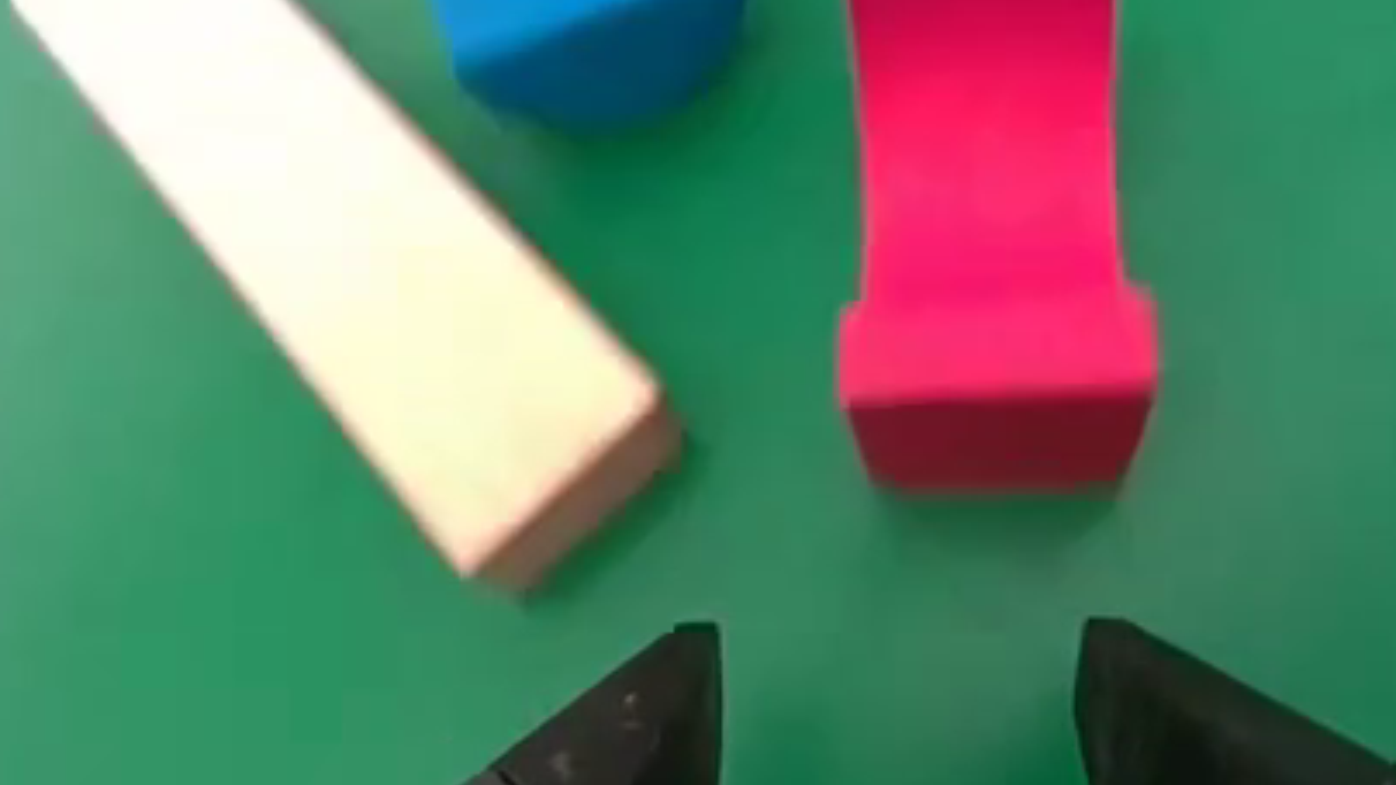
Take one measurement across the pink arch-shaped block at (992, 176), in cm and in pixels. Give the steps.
Physical size ≈ 2.7 cm
Opposite edges: (862, 176), (1114, 176)
Size in pixels = 1114 − 862 = 252 px
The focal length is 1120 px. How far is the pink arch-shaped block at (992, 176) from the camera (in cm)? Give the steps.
Depth = focal length × physical size ÷ size in pixels = 1120 × 2.7 ÷ 252 = 12.0 cm
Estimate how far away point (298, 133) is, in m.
0.15
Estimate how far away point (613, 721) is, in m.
0.08
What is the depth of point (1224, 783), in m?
0.07
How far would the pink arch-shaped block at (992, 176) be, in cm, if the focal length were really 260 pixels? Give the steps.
Depth = focal length × physical size ÷ size in pixels = 260 × 2.7 ÷ 252 = 2.8 cm
